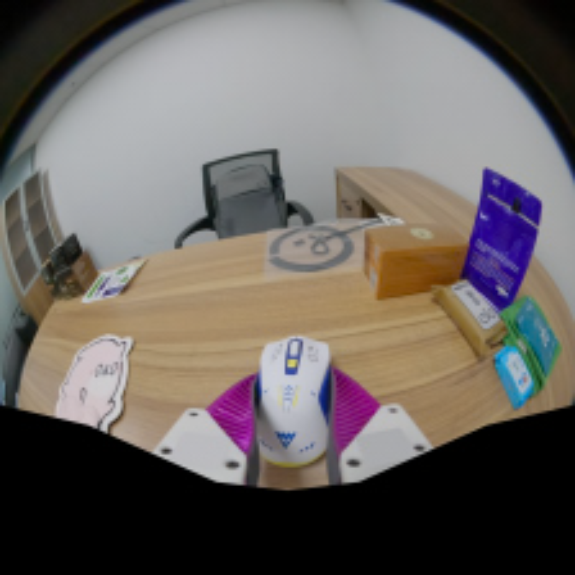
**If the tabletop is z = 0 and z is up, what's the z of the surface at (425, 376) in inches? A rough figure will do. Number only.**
0

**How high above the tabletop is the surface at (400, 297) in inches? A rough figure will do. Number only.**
0

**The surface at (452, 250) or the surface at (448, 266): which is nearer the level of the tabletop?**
surface at (448, 266)

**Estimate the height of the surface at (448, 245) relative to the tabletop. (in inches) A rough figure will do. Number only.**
3

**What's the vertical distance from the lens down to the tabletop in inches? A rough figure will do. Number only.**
8

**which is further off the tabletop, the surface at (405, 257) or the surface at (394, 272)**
surface at (405, 257)

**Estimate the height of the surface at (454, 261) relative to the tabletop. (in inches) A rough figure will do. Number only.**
2

